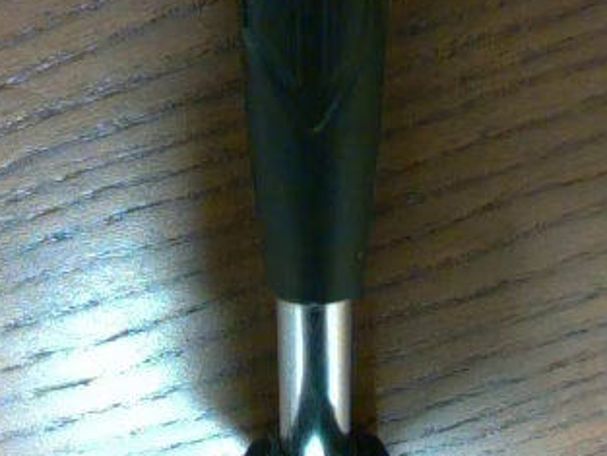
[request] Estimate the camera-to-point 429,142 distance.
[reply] 78 millimetres
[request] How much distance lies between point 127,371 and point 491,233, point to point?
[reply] 55 millimetres
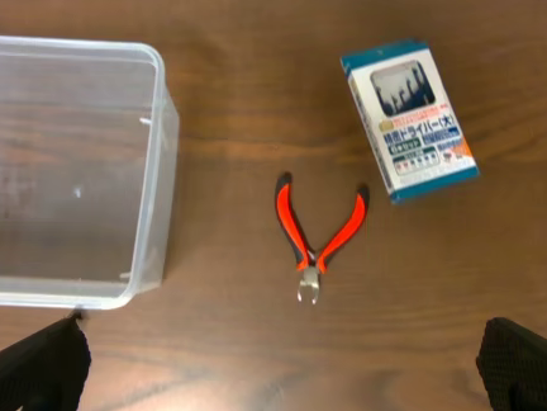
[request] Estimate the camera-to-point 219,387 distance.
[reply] 341 millimetres
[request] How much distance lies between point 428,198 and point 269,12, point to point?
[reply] 237 millimetres
